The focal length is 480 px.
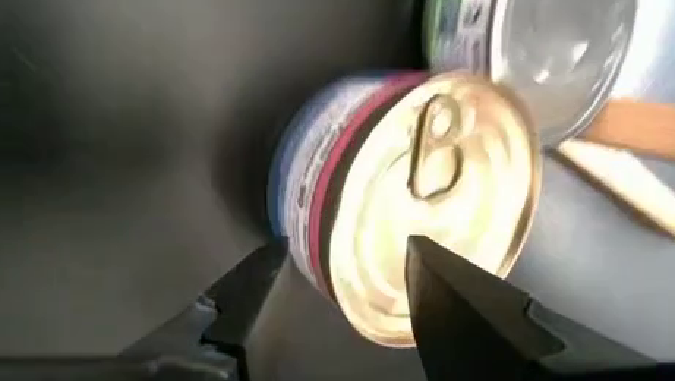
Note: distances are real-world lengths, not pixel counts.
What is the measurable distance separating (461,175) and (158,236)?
92 millimetres

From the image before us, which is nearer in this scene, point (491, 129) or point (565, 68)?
point (491, 129)

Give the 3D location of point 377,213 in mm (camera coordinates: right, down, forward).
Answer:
(10, 6, 127)

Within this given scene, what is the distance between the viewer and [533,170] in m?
0.152

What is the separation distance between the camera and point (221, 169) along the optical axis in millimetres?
146

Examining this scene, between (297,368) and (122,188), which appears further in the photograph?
(297,368)

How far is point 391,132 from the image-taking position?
4.82 inches

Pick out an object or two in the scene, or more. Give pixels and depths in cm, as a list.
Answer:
- pull-tab lid (431,194): 13.7 cm

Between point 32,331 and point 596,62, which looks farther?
point 596,62

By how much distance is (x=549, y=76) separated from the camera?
17.2 centimetres

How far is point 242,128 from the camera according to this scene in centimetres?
14.7

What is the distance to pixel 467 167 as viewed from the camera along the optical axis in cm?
14.2

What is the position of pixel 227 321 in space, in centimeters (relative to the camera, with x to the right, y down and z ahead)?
(-1.5, 1.8, 6.6)

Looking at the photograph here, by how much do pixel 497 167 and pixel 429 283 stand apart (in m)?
0.066

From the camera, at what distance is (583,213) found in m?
0.287

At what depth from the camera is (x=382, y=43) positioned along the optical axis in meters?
0.169

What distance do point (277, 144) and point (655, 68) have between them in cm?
25.1

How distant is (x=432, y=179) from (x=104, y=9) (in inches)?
3.86
